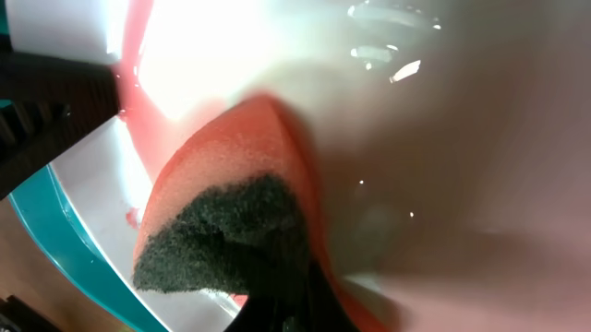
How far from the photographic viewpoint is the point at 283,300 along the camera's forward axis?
70 millimetres

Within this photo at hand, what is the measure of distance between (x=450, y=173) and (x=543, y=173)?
0.016m

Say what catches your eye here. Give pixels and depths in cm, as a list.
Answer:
- sponge (231, 158): 7.9 cm

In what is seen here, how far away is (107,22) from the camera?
83 millimetres

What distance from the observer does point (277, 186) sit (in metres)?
0.075

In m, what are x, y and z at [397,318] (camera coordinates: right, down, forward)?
(0.032, 0.048, 0.092)

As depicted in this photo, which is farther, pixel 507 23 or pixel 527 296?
pixel 527 296

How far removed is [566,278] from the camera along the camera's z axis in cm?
6.7

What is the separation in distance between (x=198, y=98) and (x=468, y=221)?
0.077 m

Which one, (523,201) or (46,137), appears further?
(46,137)

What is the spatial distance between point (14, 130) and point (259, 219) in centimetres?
6.9

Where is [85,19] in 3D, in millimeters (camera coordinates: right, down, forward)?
(-58, -40, 82)

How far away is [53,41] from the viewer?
81 mm

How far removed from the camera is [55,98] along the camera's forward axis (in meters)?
0.081

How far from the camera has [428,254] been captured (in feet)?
0.256

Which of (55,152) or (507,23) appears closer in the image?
(507,23)

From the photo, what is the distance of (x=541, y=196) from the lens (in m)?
0.061
